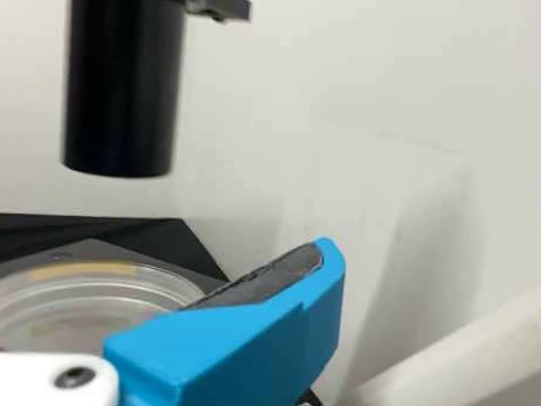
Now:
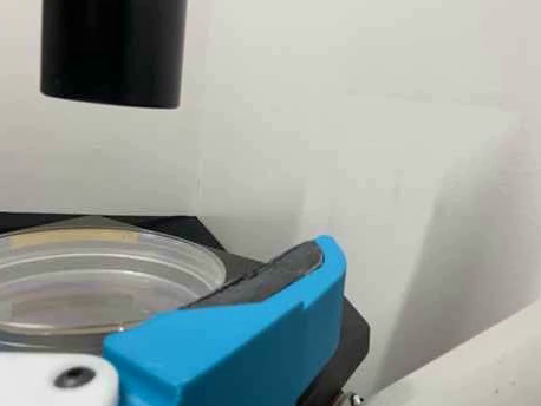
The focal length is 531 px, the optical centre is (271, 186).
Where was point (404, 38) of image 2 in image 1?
[382, 134]
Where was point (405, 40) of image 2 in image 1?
[383, 137]
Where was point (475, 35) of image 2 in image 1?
[441, 138]
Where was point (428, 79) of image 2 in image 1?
[402, 172]
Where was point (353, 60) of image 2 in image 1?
[339, 150]
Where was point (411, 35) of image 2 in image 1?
[388, 133]
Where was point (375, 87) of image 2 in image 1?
[357, 175]
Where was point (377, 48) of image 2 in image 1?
[359, 141]
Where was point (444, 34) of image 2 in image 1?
[416, 135]
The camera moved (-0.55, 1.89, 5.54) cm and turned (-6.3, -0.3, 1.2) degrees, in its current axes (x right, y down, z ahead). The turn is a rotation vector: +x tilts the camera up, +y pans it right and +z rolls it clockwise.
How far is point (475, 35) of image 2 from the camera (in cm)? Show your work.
Same point in image 1: (441, 138)
Lens distortion: small
Without the rotation = (441, 138) rotated by (6.3, 0.3, -1.2) degrees = (445, 74)
Disparity in y = 74 - 35 = 39 px
Pixels from centre = 74 - 186 = -112 px
Depth = (focal length * move down - pixels from centre * move ahead) / disparity = (531 * 1.89 - (-112) * 5.54) / 39 = (1003.59 - (-620.48)) / 39 = 1624.07 / 39 = 41.6 cm
